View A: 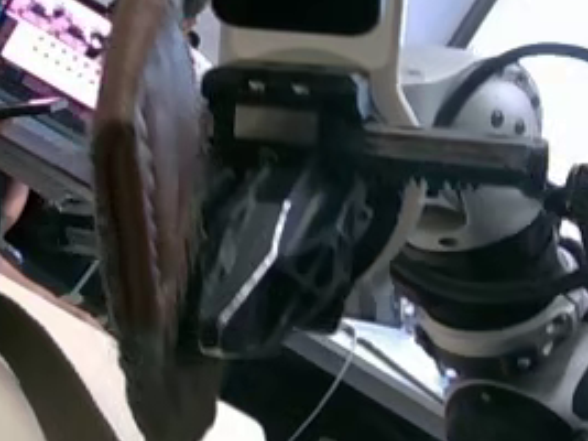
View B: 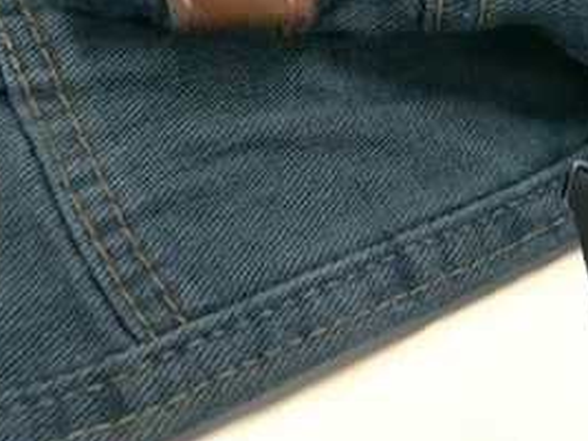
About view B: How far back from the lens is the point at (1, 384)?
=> The depth of the point at (1, 384) is 4.9 in.
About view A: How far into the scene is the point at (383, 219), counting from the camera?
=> Along the camera's viewing axis, the point at (383, 219) is 8.6 in out.
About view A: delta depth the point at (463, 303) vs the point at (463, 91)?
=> Behind the point at (463, 91), at a greater camera distance, sits the point at (463, 303), by 1.8 in.
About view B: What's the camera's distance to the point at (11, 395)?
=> The camera is separated from the point at (11, 395) by 4.9 in.
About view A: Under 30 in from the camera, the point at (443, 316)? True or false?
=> True.
